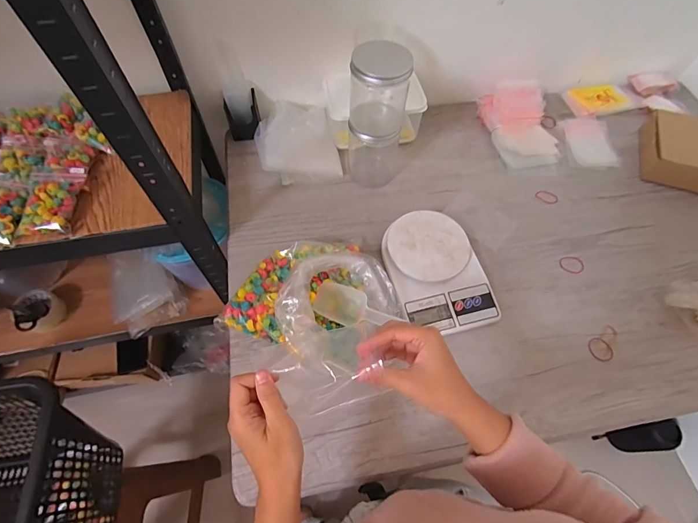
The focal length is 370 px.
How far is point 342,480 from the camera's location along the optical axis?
1.540ft

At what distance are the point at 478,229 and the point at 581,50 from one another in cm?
53.0

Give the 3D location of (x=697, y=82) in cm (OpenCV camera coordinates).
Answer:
(82.1, -42.2, 86.5)

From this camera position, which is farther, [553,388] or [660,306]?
[660,306]

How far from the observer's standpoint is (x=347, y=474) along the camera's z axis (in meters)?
0.473

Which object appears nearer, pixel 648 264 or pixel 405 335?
pixel 405 335

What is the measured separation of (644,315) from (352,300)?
47.0cm

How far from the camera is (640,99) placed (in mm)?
844

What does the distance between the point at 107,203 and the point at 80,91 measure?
258mm

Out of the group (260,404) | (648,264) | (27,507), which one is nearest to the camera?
(260,404)

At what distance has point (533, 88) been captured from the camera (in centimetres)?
75.1

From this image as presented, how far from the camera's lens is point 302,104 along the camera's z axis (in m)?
0.776

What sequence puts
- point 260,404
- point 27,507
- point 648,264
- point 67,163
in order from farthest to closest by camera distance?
point 648,264, point 67,163, point 27,507, point 260,404

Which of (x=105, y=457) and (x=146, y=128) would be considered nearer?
(x=146, y=128)

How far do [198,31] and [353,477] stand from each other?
2.431ft

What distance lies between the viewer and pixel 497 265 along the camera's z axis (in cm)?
62.7

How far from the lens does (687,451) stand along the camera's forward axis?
104.2 centimetres

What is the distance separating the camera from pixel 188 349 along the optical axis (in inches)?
46.04

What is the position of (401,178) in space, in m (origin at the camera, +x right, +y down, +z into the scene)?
(0.105, -0.166, 0.737)

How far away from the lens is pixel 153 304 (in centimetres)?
82.4

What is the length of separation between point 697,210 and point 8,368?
1.756 m

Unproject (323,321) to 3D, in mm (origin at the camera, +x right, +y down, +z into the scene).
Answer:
(-39, 93, 565)

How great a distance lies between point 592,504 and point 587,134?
0.736 m
